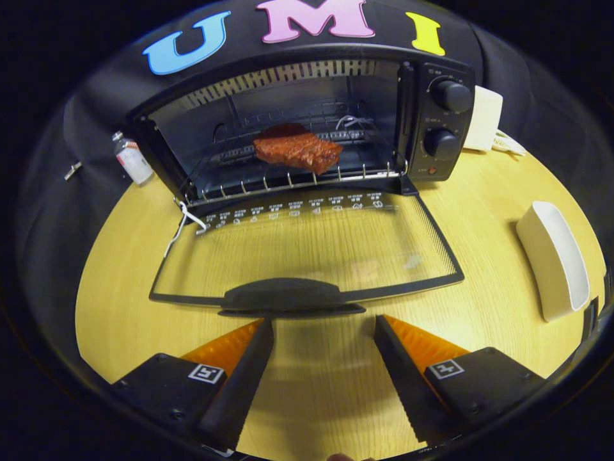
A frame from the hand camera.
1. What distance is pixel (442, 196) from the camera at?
8.7 in
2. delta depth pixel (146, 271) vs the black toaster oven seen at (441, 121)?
3.6 in
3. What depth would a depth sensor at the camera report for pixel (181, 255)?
8.9 in
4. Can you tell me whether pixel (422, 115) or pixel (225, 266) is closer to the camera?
pixel (422, 115)
